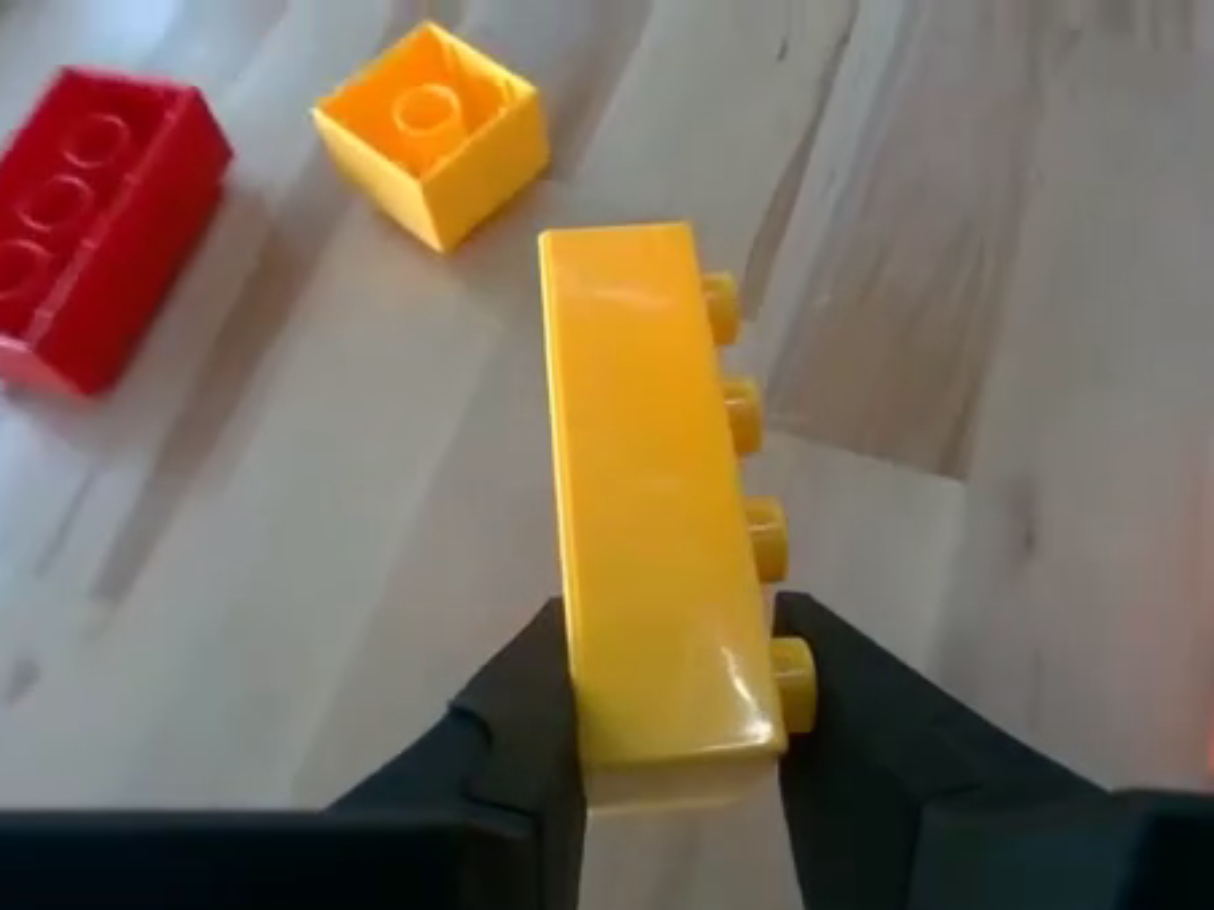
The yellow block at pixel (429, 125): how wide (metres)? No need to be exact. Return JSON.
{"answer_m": 0.04}

